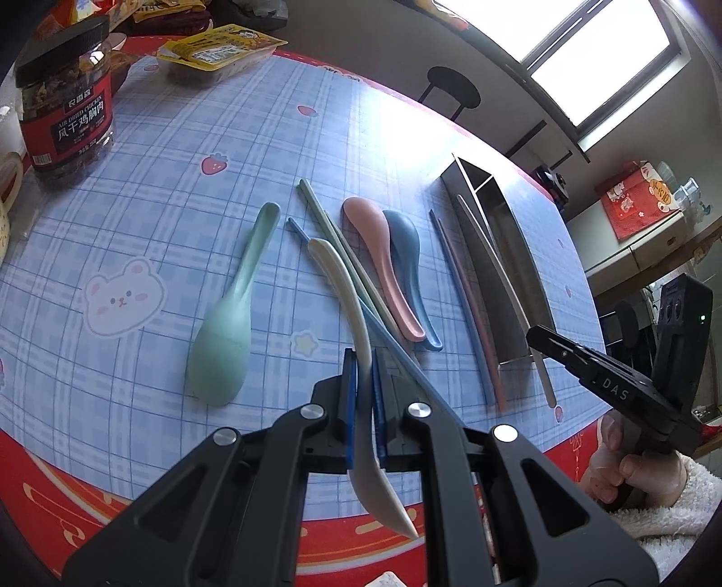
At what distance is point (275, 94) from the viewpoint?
0.29 metres

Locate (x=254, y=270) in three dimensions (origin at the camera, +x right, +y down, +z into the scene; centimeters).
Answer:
(-7.4, -1.4, 18.3)

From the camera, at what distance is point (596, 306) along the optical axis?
174.0 cm

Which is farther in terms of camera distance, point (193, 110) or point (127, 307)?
point (193, 110)

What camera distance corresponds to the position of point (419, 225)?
293 mm

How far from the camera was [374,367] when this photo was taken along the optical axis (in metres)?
0.11

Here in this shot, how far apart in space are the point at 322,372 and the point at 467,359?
0.14 meters

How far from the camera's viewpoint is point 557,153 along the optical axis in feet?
4.10

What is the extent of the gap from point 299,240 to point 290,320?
0.07m

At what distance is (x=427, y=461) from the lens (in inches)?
2.39

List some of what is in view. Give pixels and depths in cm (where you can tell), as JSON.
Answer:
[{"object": "cream spoon", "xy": [348, 289], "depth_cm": 12.0}, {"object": "pink spoon", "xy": [384, 266], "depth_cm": 23.3}, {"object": "blue spoon", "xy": [408, 252], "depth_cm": 24.6}, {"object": "red-labelled jar", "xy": [68, 103]}, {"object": "green spoon", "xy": [226, 325], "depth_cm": 14.9}]

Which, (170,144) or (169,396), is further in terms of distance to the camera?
(170,144)

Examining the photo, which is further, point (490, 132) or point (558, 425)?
point (490, 132)

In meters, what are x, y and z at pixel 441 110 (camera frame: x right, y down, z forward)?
(0.383, -0.847, 1.075)

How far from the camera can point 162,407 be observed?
0.12 meters

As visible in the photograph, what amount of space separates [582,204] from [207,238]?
243.6cm

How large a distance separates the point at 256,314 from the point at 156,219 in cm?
11.1

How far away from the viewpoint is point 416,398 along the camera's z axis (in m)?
0.09
